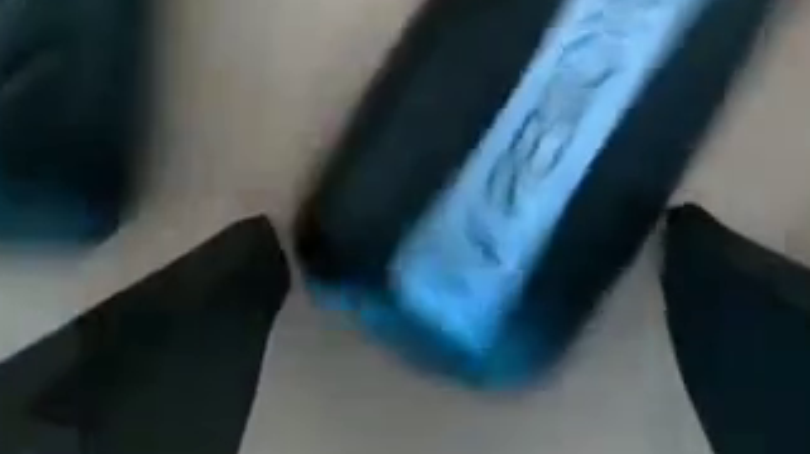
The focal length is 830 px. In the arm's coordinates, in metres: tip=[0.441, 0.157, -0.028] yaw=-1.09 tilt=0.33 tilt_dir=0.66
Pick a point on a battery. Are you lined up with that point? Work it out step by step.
Battery: at (566, 172)
Spot straight below the gripper: (478, 260)
Error right in the picture ~ 0.009 m
Error up in the picture ~ 0.013 m
Picture right, in the arm's axes = (cos(yaw), sin(yaw)) = (cos(-1.09), sin(-1.09)) = (0.462, -0.887)
Picture up, in the arm's axes = (-sin(yaw), cos(yaw)) = (0.887, 0.462)
Move = error right * picture right + error up * picture up = 0.009 * (0.462, -0.887) + 0.013 * (0.887, 0.462) = (0.016, -0.002) m
New position = tip + move = (0.441, 0.157) + (0.016, -0.002) = (0.457, 0.155) m
Length of the move = sqrt(0.016**2 + (-0.002)**2) = 0.016 m
Lined up (within 0.02 m)? 0.016 < 0.02, so yes
